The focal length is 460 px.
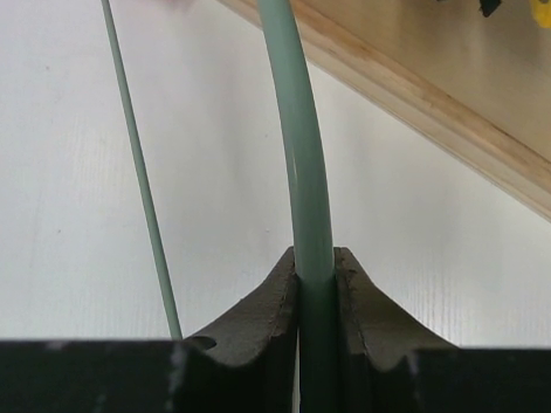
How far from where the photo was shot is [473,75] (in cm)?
35.9

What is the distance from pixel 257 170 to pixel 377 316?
29.0cm

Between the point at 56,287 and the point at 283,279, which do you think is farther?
the point at 56,287

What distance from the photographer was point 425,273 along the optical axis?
341mm

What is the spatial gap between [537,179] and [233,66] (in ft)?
0.830

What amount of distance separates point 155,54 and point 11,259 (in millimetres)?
205

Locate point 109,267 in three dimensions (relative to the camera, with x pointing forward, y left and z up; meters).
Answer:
(0.377, 0.130, -0.046)

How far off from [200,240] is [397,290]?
0.157 metres

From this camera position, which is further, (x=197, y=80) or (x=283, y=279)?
(x=197, y=80)

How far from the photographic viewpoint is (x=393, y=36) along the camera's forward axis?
37.4 cm

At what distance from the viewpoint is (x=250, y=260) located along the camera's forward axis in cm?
36.2

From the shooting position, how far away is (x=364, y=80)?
34.0 cm

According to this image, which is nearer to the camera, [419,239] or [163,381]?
[163,381]

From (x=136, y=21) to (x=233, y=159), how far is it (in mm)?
152

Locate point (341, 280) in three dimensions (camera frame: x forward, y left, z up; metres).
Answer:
(0.115, -0.016, -0.018)

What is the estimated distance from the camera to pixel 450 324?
1.089 feet

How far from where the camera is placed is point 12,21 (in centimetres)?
43.0

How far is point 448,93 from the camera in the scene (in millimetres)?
358

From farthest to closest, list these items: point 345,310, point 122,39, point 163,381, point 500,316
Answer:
point 122,39, point 500,316, point 345,310, point 163,381

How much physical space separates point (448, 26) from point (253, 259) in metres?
0.245

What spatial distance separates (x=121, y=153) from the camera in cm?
39.4

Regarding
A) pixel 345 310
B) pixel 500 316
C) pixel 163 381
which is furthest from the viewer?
pixel 500 316

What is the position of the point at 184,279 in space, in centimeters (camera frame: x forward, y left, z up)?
(36.7, 7.0, -5.4)
